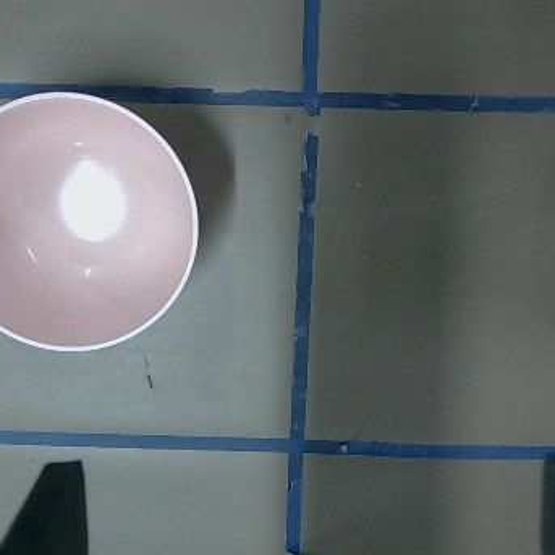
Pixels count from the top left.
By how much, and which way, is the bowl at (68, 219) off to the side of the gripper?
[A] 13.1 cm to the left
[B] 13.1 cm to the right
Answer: A
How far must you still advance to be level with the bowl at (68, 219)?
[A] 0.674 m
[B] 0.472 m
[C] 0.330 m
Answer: C
